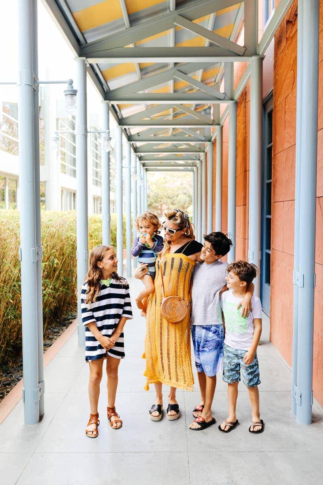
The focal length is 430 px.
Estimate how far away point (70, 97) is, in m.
3.645
